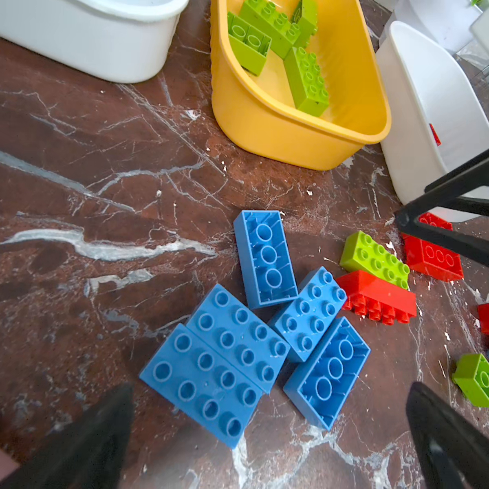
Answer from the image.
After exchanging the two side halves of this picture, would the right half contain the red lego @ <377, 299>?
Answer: No.
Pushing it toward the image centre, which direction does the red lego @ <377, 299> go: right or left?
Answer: Left.
